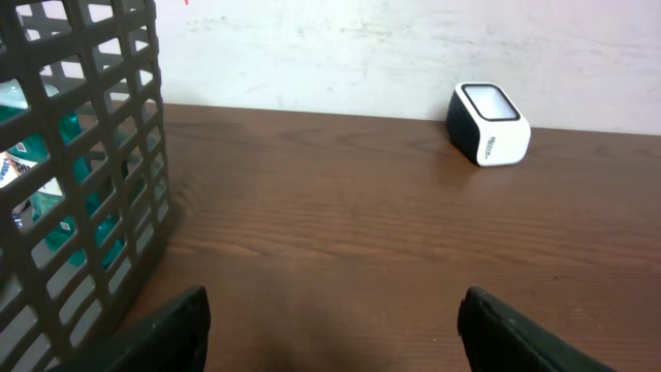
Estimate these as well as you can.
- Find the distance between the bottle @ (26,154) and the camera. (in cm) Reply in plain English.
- Looks like 20.6 cm.
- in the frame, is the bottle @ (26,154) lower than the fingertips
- No.
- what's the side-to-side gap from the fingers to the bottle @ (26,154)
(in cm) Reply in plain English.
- 19.0 cm left or so.
